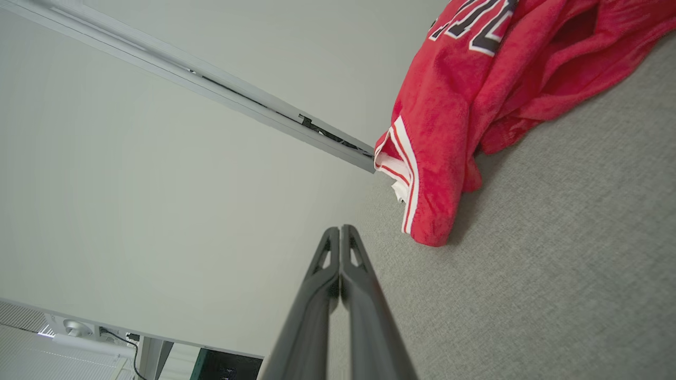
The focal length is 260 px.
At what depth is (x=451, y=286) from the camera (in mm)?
183

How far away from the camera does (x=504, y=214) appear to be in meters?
0.169

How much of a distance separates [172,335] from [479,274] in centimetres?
121.3

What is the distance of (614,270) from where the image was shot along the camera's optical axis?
4.32 inches

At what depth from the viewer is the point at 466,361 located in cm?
15.3

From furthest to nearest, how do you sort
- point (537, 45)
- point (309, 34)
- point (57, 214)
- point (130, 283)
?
point (130, 283)
point (57, 214)
point (309, 34)
point (537, 45)

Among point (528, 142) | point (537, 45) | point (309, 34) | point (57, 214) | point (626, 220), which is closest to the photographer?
point (626, 220)

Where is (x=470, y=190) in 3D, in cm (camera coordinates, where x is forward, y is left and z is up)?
(19.4, -9.9, 1.6)

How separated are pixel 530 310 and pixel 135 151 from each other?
85.4 cm

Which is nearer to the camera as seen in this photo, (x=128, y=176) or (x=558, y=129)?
(x=558, y=129)

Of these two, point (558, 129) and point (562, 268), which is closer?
point (562, 268)

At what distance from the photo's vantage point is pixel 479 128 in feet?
0.560

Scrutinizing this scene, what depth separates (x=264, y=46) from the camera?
22.47 inches

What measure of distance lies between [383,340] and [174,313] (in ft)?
3.800

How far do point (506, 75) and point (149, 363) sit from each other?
161.9 centimetres

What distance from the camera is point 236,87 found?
61.3 centimetres

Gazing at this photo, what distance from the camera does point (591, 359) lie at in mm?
106

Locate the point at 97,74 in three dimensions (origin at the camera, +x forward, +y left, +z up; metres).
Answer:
(0.578, 0.559, 0.317)

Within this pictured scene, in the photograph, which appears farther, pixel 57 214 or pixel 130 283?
pixel 130 283

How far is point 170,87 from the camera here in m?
0.603

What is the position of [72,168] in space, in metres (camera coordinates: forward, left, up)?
(0.683, 0.725, 0.116)

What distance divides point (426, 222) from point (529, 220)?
2.41 inches

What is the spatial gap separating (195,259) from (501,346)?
35.64 inches
